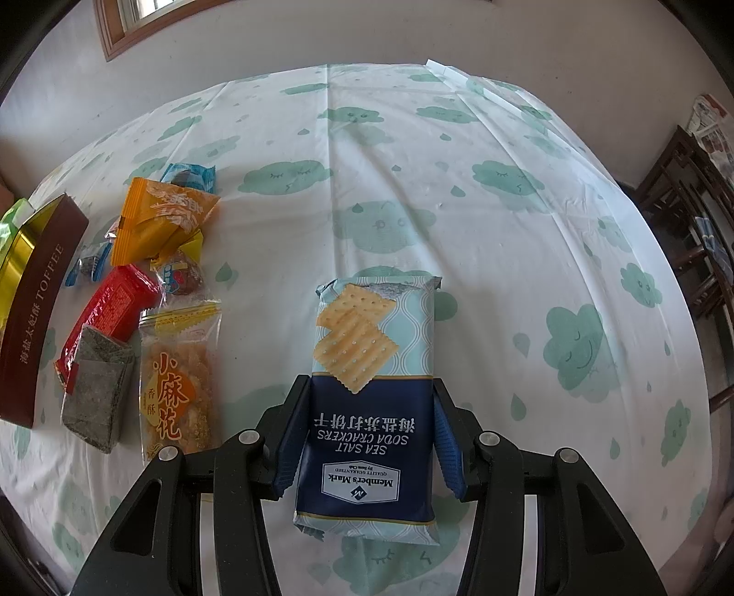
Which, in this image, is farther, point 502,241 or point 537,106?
point 537,106

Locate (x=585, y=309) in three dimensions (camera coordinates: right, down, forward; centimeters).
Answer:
(14.6, -0.1, 14.8)

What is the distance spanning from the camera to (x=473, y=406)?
0.405ft

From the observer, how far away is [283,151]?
0.208 meters

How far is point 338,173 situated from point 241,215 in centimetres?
7.7

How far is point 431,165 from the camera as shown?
0.201 meters

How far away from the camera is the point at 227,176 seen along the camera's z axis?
195 mm

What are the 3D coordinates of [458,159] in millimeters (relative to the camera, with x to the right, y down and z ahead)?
(78, -130, 209)

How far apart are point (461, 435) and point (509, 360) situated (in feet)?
0.241

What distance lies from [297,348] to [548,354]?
5.38 inches

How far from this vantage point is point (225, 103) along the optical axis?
0.911 feet

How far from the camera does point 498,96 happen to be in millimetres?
263

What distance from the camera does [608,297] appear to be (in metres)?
0.154

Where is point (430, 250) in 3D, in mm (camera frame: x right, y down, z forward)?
(37, -36, 163)

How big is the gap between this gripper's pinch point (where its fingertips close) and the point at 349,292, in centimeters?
4.6

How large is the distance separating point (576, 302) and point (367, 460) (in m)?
0.162

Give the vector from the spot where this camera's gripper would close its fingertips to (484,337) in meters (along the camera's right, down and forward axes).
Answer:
(0.060, -0.022, 0.010)

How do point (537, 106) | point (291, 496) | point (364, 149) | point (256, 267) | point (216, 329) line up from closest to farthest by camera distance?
point (291, 496) < point (216, 329) < point (256, 267) < point (364, 149) < point (537, 106)

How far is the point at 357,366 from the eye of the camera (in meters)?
0.112

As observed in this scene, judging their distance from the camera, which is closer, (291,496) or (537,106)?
(291,496)

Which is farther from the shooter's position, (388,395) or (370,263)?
(370,263)

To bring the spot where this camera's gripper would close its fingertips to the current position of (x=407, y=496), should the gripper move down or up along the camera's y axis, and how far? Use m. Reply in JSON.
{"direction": "down", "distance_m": 0.030}

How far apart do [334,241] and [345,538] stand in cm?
15.8

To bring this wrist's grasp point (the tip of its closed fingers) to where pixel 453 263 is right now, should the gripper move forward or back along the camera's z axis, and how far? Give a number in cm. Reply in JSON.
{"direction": "forward", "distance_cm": 3.0}

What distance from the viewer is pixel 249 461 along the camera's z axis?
66 millimetres

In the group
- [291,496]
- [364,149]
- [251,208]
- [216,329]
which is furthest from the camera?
[364,149]

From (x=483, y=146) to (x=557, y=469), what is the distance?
0.268m
